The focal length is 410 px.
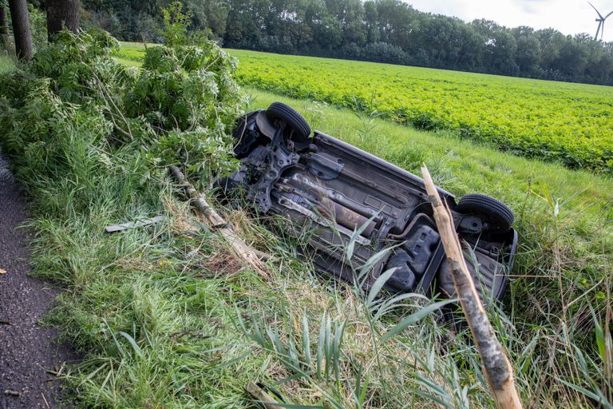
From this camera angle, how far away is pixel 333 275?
4.12 meters

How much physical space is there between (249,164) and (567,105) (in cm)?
2208

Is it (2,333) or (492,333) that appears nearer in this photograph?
(492,333)

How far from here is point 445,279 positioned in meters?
4.17

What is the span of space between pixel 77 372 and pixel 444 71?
54596 mm

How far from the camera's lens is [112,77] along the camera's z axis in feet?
17.6

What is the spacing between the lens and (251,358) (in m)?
2.51

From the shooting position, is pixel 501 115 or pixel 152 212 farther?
pixel 501 115

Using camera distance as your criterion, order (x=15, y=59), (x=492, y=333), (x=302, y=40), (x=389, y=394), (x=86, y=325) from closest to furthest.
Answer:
(x=492, y=333) < (x=389, y=394) < (x=86, y=325) < (x=15, y=59) < (x=302, y=40)

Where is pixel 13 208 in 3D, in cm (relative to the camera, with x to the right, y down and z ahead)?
(-285, 4, 396)

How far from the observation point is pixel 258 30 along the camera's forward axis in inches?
2295

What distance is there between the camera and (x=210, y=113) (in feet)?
17.0

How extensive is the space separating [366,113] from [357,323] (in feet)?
31.2

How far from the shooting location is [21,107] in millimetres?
5410

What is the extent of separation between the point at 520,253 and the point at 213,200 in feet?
11.0

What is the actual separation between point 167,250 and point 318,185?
1798 millimetres

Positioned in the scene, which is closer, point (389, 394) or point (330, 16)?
point (389, 394)

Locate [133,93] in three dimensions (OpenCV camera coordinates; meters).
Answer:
(-2.27, -1.45, 5.34)

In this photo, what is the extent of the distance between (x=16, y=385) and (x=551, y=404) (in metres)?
2.77

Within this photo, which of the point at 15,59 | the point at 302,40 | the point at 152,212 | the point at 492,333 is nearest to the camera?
the point at 492,333

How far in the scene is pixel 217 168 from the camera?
15.2ft

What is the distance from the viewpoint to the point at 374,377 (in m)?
2.37

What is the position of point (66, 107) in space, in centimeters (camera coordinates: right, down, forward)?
(-280, -113, 475)
